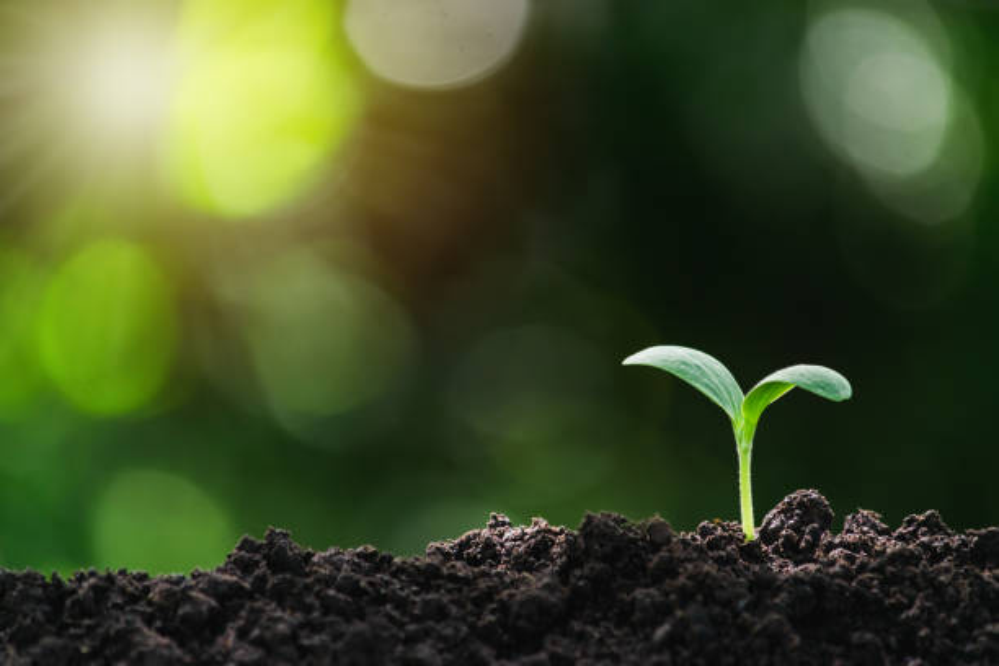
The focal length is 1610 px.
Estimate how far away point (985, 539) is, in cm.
38.1
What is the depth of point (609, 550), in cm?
35.9
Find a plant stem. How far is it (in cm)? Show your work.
Position in the image: (746, 475)
Opposite edges: (743, 421), (748, 541)
Apparent size = sqrt((748 - 743)^2 + (541 - 421)^2) = 120 px
True size: about 2.9 cm
Distance = focal length * true size / apparent size = 1610 * 2.9 / 120 = 38.9 cm
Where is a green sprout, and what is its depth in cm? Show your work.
Position in the image: (740, 402)
Opposite edges: (632, 355), (846, 399)
Apparent size = sqrt((846 - 632)^2 + (399 - 355)^2) = 218 px
True size: about 5.2 cm
Distance = focal length * true size / apparent size = 1610 * 5.2 / 218 = 38.4 cm
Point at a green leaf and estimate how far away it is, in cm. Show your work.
Position in the image: (694, 374)
Opposite edges: (642, 350), (741, 397)
Apparent size = sqrt((741 - 642)^2 + (397 - 350)^2) = 110 px
True size: about 2.6 cm
Distance = focal length * true size / apparent size = 1610 * 2.6 / 110 = 38.1 cm
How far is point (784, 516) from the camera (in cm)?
40.0
